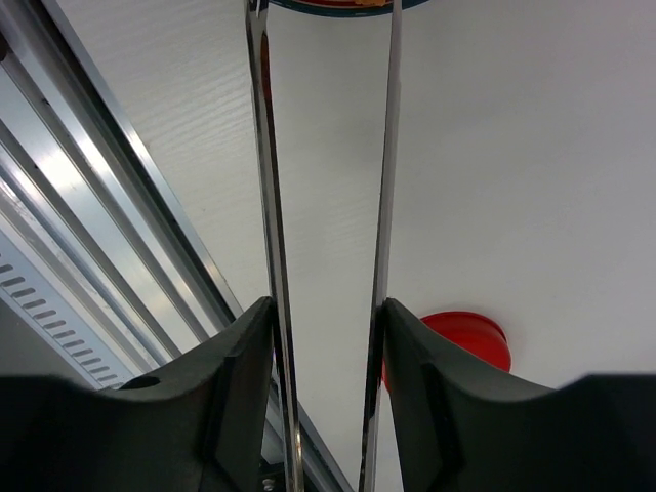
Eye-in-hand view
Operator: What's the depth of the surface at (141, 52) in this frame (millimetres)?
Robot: About 201mm.
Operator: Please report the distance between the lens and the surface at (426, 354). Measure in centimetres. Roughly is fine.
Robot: About 9cm.
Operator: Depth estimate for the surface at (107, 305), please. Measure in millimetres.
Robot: About 290mm.
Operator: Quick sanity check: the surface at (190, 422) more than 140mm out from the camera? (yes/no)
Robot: No.
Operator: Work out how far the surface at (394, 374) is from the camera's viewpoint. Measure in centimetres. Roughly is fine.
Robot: About 11cm.
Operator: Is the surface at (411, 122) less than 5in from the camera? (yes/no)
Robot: No.
